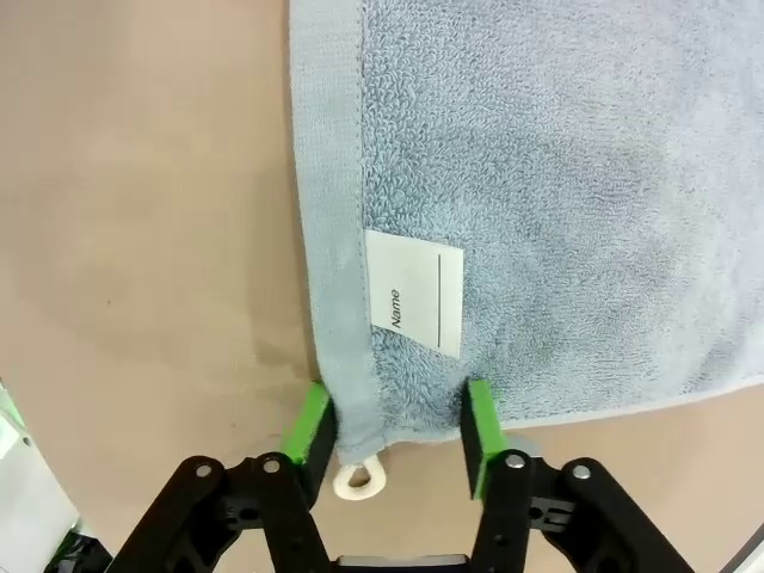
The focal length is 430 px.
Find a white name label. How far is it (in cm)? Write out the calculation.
Position in the image: (414, 291)
Edge pixels: (369, 294), (462, 294)
Apparent size = 462 − 369 = 93 px
True size ≈ 2.8 cm
Depth = focal length × true size ÷ apparent size = 430 × 2.8 ÷ 93 = 12.9 cm
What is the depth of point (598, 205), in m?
0.125
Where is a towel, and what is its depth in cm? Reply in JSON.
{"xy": [573, 180], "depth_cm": 12.1}
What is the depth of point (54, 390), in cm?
14.5
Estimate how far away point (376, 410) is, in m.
0.153
